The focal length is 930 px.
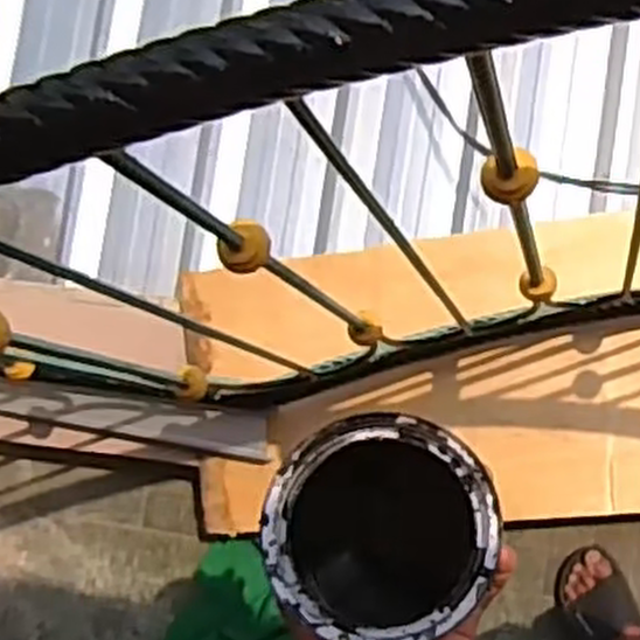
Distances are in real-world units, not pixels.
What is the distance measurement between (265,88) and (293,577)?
0.729 feet

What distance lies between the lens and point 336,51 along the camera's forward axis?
44.7cm

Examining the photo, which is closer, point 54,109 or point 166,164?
point 54,109

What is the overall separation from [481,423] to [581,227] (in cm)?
33.0

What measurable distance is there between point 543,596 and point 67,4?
1547 mm

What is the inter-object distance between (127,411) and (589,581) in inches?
28.88

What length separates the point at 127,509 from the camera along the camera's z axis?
5.242ft

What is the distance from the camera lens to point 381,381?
1.36 metres

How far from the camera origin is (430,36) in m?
0.44

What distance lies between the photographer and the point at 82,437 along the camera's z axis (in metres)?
1.50

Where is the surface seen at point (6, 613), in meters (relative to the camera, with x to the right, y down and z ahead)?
(-0.518, 0.499, 1.622)

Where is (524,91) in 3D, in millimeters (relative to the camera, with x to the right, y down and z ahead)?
(397, -429, 1826)

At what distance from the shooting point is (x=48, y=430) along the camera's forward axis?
151.0cm

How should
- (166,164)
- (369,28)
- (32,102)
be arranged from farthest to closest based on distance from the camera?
(166,164), (32,102), (369,28)

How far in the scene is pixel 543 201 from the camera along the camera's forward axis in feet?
5.76

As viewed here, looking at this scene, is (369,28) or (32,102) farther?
(32,102)

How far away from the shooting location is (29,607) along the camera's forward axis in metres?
1.61

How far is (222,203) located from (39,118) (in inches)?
55.95

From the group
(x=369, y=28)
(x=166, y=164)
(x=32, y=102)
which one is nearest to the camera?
(x=369, y=28)

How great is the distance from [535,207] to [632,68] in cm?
30.5

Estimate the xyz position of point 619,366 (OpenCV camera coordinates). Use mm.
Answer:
(409, 60, 1233)

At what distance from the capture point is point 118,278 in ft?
6.30
